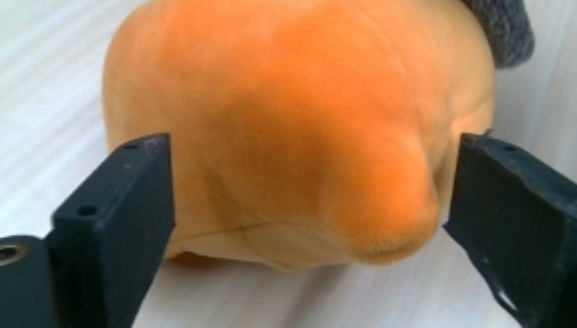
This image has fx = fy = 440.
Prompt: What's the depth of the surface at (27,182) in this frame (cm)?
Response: 17.6 centimeters

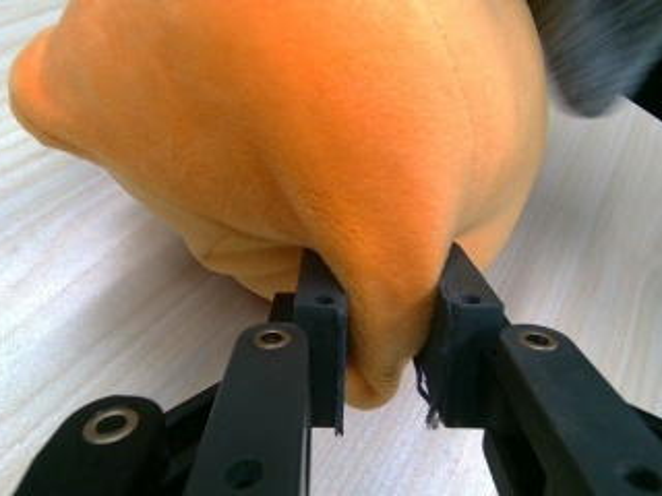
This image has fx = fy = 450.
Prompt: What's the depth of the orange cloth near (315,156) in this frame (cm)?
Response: 7.1 centimeters

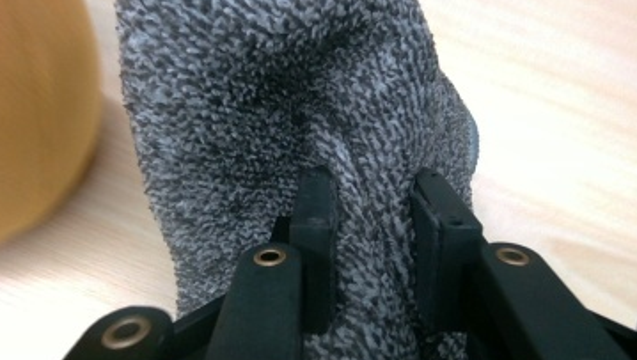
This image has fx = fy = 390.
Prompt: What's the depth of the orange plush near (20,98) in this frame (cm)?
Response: 11.4 centimeters

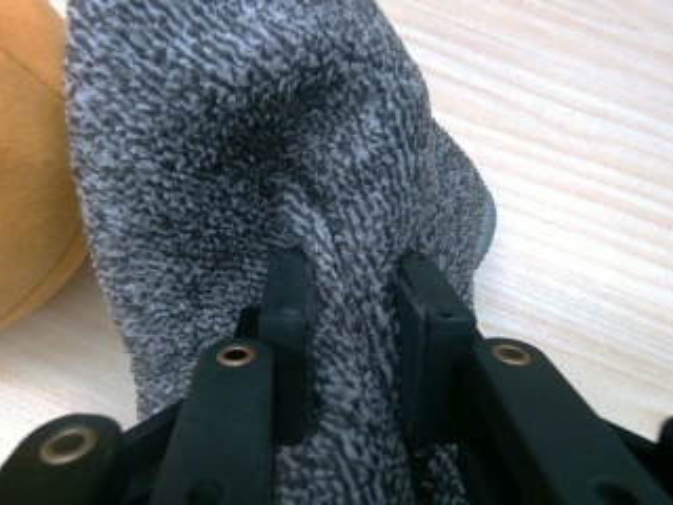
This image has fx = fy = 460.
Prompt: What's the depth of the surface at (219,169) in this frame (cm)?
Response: 8.9 centimeters

